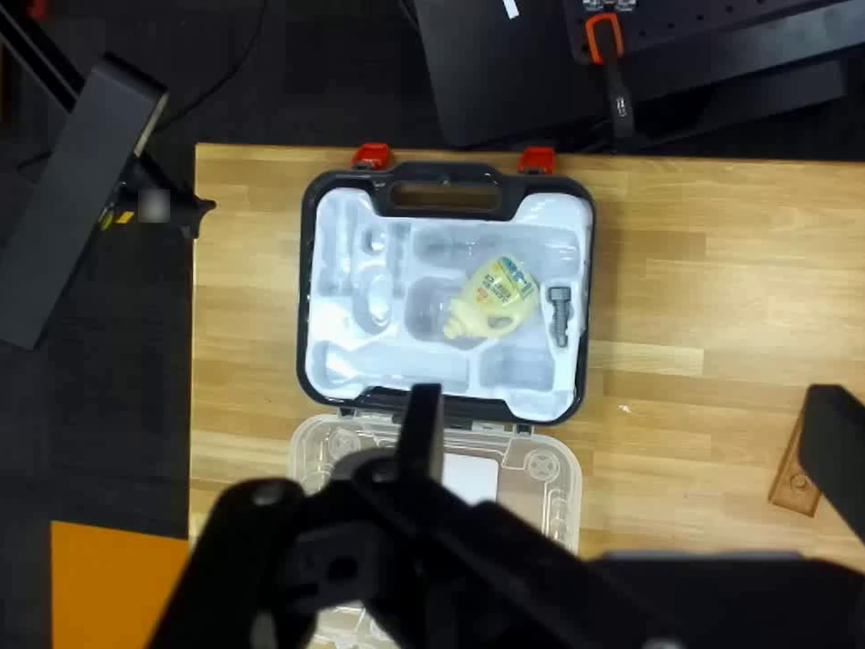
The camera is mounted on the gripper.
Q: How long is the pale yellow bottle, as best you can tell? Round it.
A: 3 inches
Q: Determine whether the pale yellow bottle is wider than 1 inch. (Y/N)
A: Y
